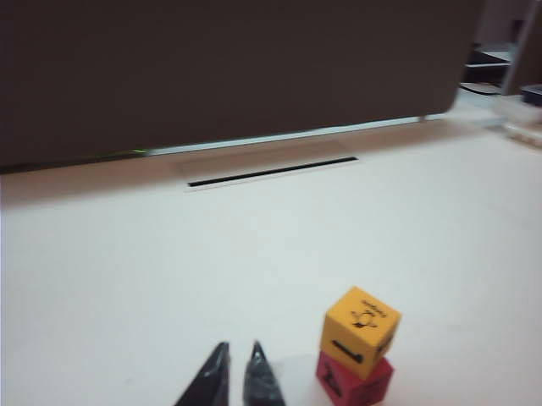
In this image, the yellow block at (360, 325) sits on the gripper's right.
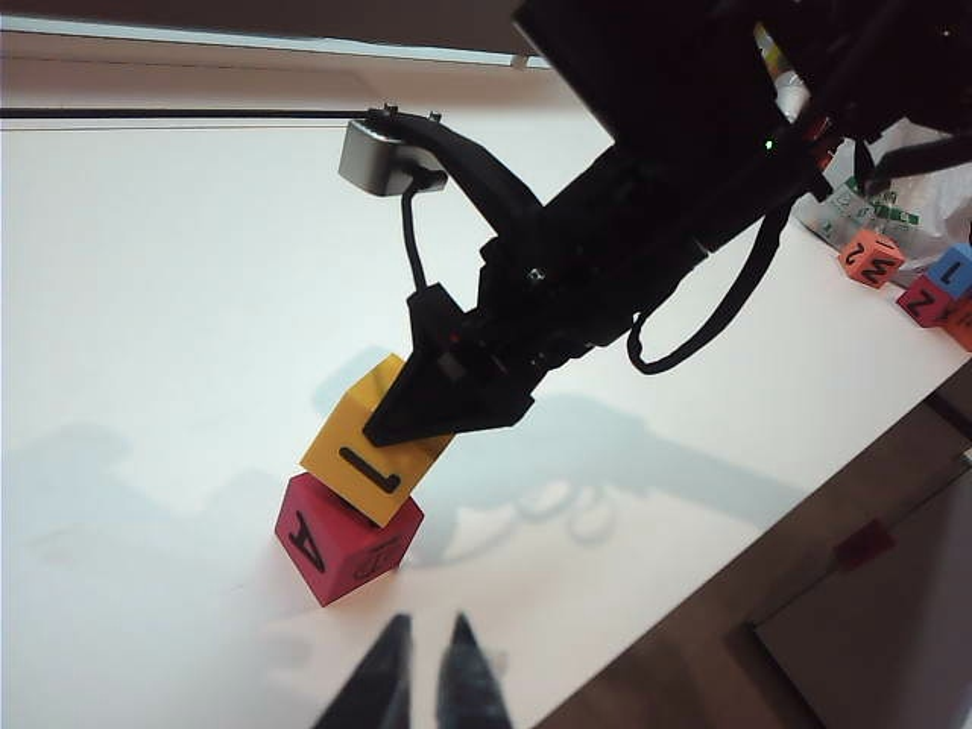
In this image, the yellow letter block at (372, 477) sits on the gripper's left.
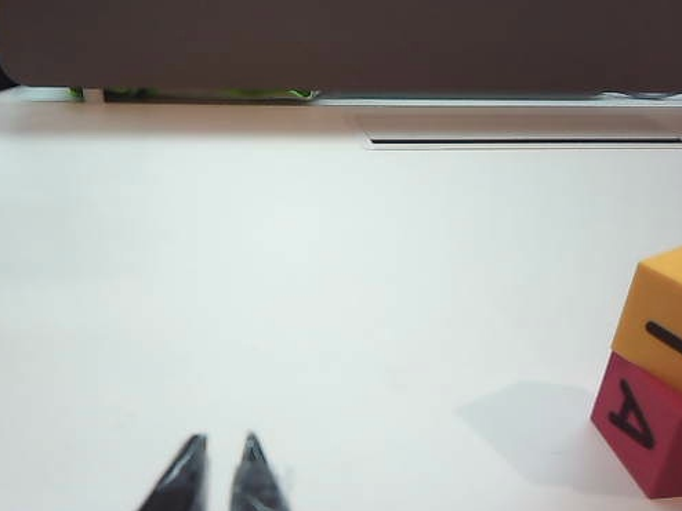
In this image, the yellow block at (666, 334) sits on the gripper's right.
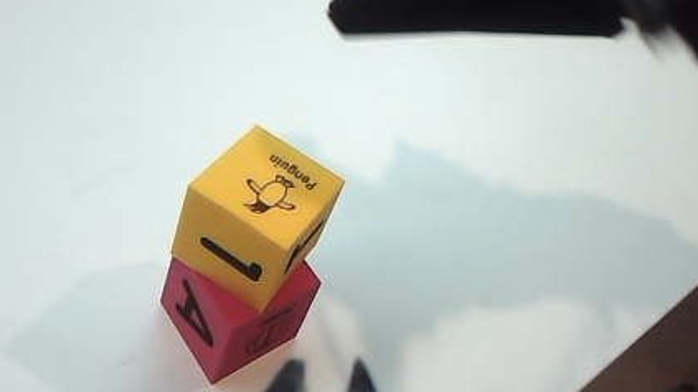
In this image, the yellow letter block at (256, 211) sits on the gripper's left.
